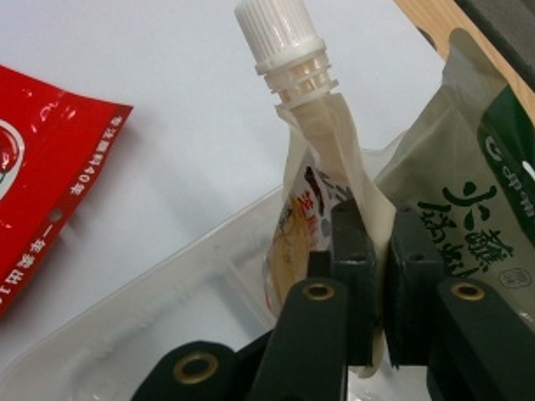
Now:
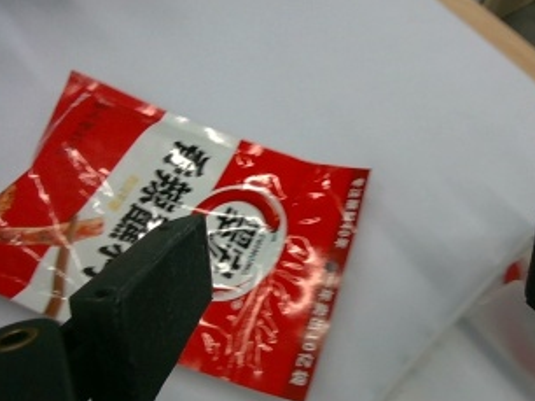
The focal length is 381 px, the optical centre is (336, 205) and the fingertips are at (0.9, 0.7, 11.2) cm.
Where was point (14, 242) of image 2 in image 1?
out of view
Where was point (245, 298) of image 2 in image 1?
out of view
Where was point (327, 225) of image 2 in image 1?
[68, 167]
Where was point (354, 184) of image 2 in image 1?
[112, 123]
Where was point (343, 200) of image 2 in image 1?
[96, 141]
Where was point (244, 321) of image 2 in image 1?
out of view
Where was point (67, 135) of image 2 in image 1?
out of view
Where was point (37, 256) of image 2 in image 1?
out of view
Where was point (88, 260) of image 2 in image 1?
out of view
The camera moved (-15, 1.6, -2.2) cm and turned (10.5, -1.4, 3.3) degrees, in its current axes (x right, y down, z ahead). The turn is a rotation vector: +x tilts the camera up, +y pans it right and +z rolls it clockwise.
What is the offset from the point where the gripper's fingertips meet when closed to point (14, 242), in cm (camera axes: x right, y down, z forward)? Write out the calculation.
Match in image 1: out of view, so can't triangulate
Depth ≈ 20.0 cm
Right of the camera ≈ -17.1 cm
Down from the camera ≈ 1.9 cm
Offset = (right, down, depth) − fingertips = (-17.1, 1.9, 20.0) − (0.9, 0.7, 11.2) = (-18.0, 1.2, 8.8) cm
Between the fingers? no
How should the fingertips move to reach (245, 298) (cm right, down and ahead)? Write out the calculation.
Match in image 1: out of view, so can't triangulate
Depth ≈ 22.0 cm
Right of the camera = (x − centre x) × depth / focal length = (245 − 336) × 22.0 / 381 = -5.3 cm
Down from the camera = (y − centre y) × depth / focal length = (298 − 205) × 22.0 / 381 = 5.4 cm
Offset = (right, down, depth) − fingertips = (-5.3, 5.4, 22.0) − (0.9, 0.7, 11.2) = (-6.2, 4.7, 10.8) cm
Between the fingers? no
